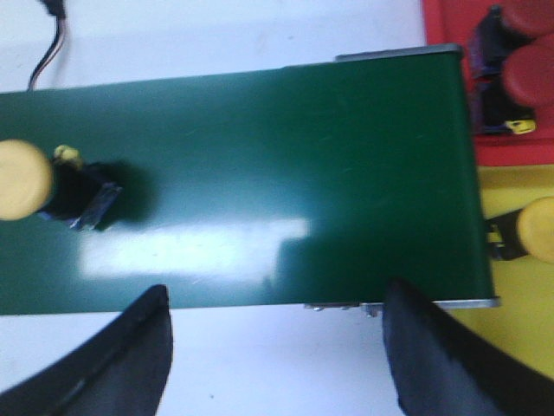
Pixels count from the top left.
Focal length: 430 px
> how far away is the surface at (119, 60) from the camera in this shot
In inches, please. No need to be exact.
14 inches
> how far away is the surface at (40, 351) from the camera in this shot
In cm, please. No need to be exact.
33 centimetres
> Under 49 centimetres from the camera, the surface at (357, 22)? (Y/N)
Y
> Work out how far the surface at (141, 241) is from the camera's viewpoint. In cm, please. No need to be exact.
26 centimetres
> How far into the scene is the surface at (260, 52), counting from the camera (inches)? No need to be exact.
14 inches
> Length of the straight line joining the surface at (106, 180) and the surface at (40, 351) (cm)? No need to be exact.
17 centimetres
